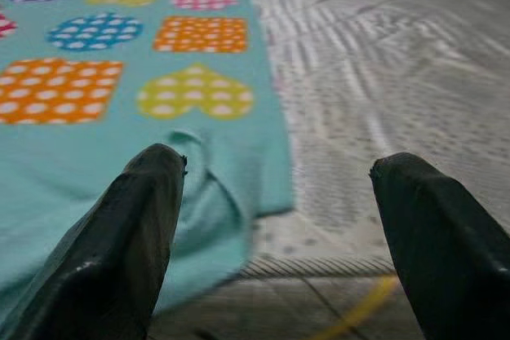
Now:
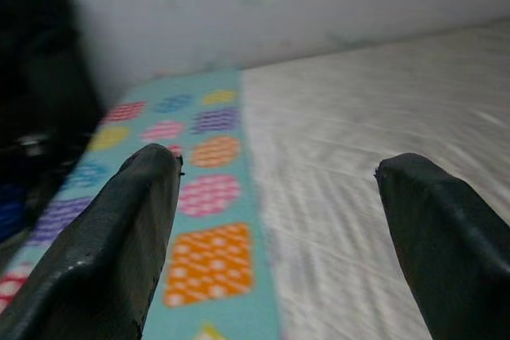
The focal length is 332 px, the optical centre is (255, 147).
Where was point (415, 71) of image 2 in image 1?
out of view
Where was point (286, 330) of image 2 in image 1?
[275, 78]
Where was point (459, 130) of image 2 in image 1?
[453, 6]
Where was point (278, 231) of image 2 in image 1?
[273, 30]
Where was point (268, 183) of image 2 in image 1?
[267, 4]
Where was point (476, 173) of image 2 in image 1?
[464, 28]
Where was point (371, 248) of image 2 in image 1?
[361, 50]
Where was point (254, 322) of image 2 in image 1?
[244, 68]
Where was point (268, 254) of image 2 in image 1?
[262, 39]
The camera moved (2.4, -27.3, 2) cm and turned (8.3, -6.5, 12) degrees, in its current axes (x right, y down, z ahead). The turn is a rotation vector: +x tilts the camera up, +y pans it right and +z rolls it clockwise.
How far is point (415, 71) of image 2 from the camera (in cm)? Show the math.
In image 1: out of view, so can't triangulate
Depth ≈ 103.5 cm
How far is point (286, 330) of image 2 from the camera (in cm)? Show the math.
In image 1: (275, 78)
Lens distortion: small
Without the rotation = (275, 78) rotated by (-8.3, 6.5, -12) degrees = (302, 120)
Parallax in y = 120 − 330 = -210 px
Pixels from centre = 120 − 147 = -27 px
Depth = (focal length × move down − pixels from centre × move ahead) / parallax = (332 × (-27.3) − (-27) × 2) / (-210) = (-9063.6 − (-54)) / (-210) = -9009.6 / (-210) = 42.9 cm
